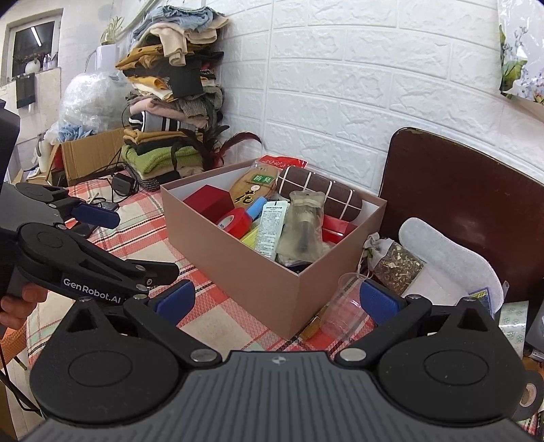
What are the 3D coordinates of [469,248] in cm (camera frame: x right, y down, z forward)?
(30.2, 4.5, 32.0)

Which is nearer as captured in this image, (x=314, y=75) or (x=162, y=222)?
(x=314, y=75)

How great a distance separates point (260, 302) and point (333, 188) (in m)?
0.231

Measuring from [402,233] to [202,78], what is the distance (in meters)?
0.620

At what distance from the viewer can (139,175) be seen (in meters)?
0.620

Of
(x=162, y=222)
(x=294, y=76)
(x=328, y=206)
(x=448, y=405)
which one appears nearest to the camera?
(x=448, y=405)

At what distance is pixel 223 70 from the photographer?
62.6 centimetres

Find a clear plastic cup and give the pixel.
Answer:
(347, 306)

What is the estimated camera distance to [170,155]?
23.70 inches

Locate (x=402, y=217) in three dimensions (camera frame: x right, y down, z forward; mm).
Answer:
(211, -4, 404)

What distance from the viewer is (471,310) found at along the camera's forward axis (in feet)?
0.222

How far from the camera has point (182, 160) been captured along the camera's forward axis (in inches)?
25.35

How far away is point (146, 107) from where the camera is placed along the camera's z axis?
21.94 inches

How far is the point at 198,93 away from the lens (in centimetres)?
57.9

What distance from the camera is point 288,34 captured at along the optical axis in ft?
1.463

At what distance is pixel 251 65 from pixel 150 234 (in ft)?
1.530

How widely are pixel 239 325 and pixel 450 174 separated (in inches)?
14.87

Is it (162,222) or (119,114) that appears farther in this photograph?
(119,114)
